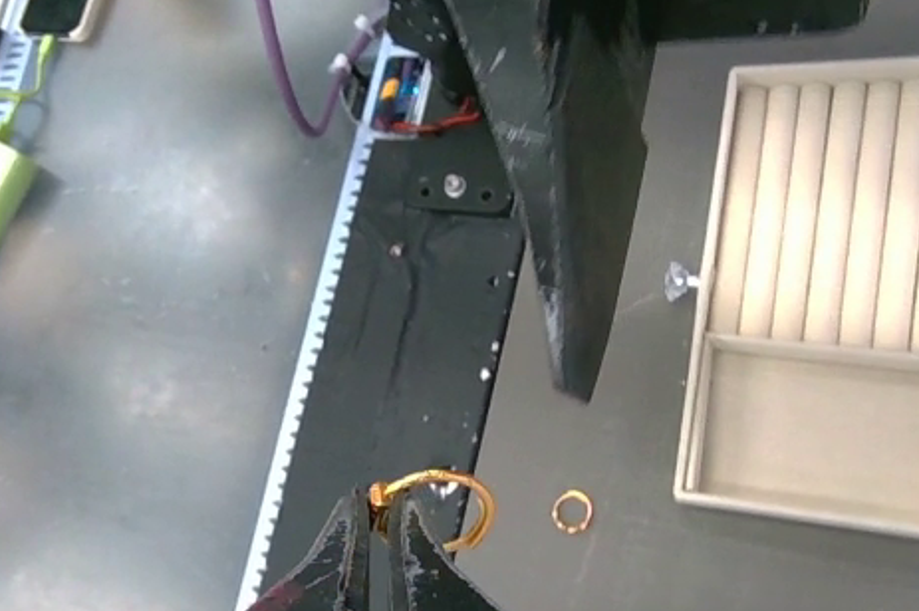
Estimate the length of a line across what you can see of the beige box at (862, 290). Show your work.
Real size: about 23.3 cm
Opposite edges: (836, 524), (889, 61)
Size in the image = sqrt((889 - 836)^2 + (524 - 61)^2) = 466 px
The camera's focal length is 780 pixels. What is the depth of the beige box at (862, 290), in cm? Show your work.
Depth = focal length * real size / size in the image = 780 * 23.3 / 466 = 39.0 cm
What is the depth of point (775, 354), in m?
0.384
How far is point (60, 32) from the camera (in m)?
0.638
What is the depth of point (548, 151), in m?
0.129
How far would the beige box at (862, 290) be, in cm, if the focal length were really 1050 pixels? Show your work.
Depth = focal length * real size / size in the image = 1050 * 23.3 / 466 = 52.5 cm
